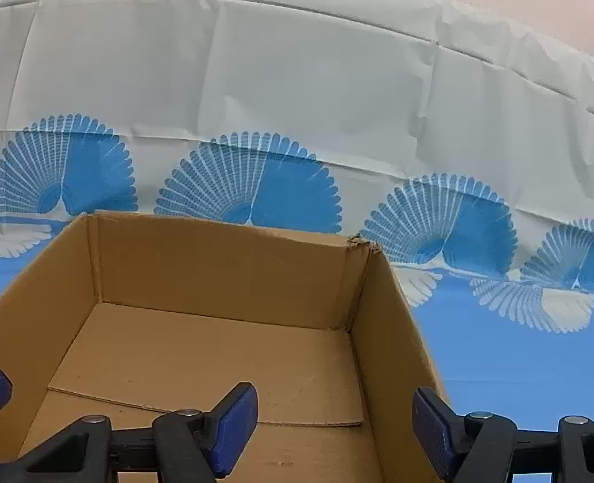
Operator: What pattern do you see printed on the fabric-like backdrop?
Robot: It has a row of blue fan or shell shapes, with some white ones below.
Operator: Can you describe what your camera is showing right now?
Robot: An open, empty-looking brown cardboard box sits in front of a white and blue sheet, with black and blue gripper parts at the bottom of the view.
Operator: How far apart are the spot at pixel [332, 380] and the brown cardboard box located at [225, 264] in real space, point to point? A rough figure will do.
Robot: ~147 mm
Operator: Camera-to-spot at pixel [461, 200] range? A rough figure will do.
Robot: ~632 mm
Operator: Say which is nearer to the lens: the brown cardboard box located at [225, 264] or the spot at pixel [469, 214].
Robot: the brown cardboard box located at [225, 264]
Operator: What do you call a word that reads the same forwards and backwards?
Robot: A palindrome
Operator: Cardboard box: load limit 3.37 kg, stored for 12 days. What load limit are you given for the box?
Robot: 3.37 kg
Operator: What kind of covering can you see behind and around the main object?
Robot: It is a creased white and blue sheet.
